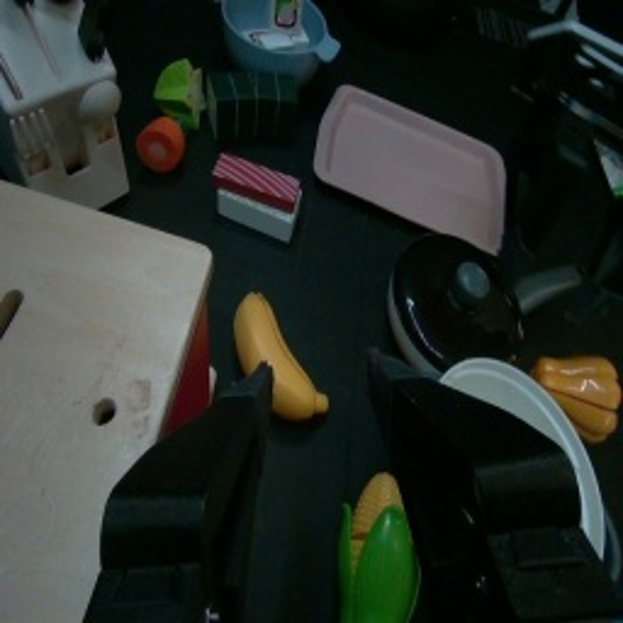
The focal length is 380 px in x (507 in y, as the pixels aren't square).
[request] What's the distance from my viewpoint to the spot at pixel 485,339?
(A) 24 in
(B) 12 in
[reply] (B)
[request] Which sits in front relative to the camera, the spot at pixel 66,302 or the spot at pixel 563,390?
(A) the spot at pixel 563,390
(B) the spot at pixel 66,302
[reply] (B)
[request] From the camera, how far is the spot at pixel 98,166?
(A) 12 in
(B) 6 in
[reply] (A)
